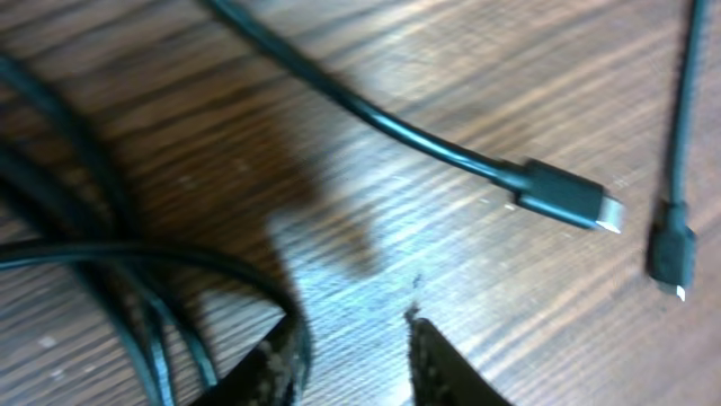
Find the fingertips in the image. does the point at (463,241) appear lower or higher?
higher
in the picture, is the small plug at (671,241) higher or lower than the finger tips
higher
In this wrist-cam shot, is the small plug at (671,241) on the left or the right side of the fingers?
right
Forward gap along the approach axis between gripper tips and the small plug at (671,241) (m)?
0.043
